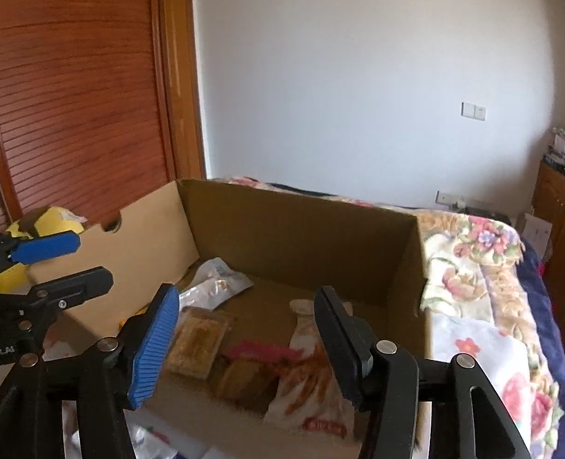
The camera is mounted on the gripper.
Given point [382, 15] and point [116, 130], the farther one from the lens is point [382, 15].
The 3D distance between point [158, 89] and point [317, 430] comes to 114.8 centimetres.
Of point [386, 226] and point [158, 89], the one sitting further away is point [158, 89].
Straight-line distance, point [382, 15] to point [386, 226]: 170.8 centimetres.
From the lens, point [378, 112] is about 162.4 centimetres away.
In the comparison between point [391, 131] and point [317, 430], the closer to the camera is point [317, 430].
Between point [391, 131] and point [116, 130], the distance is 154.0 centimetres.
